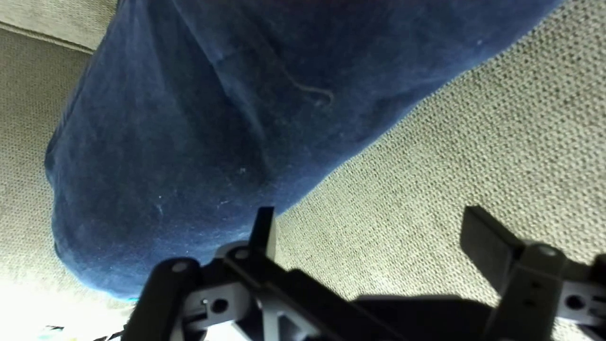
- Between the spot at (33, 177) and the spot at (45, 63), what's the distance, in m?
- Roughly 0.15 m
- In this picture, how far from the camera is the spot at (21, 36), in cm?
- Roughly 42 cm
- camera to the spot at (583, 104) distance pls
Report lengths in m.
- Roughly 0.17 m
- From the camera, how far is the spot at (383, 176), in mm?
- Roughly 260 mm
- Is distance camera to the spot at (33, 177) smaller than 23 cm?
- No
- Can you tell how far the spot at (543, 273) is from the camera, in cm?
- Roughly 10 cm
